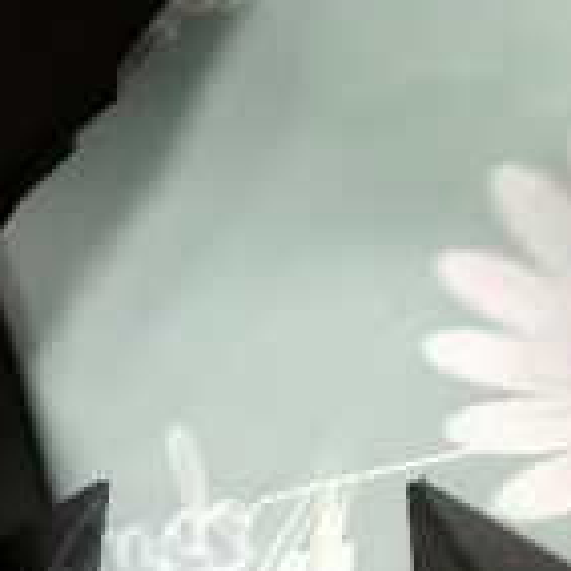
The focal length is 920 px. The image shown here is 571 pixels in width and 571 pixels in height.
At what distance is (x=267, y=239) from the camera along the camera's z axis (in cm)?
22.8

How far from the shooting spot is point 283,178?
22.0 cm

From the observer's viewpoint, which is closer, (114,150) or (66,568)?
(66,568)

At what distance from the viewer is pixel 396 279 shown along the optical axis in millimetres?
220

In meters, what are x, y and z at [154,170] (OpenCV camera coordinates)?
(-0.033, -0.029, 0.232)

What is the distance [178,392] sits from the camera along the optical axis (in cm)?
25.9

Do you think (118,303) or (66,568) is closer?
(66,568)

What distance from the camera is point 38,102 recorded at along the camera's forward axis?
23.0cm

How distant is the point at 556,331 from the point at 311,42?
8.4 cm

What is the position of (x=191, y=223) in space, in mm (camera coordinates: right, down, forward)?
(-24, -16, 235)

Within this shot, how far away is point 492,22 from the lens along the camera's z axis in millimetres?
189

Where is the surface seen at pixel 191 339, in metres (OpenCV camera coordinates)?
(-0.026, 0.015, 0.250)

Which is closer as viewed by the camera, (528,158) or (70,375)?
(528,158)

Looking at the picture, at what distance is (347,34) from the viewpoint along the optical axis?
20.1cm

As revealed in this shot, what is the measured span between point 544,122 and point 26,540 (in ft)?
0.427

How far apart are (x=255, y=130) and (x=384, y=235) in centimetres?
3.9

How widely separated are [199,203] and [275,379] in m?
0.052

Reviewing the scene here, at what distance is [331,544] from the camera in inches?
10.20

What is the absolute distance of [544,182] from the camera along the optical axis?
0.197m

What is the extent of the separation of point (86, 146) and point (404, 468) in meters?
0.117

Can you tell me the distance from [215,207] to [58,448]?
107mm
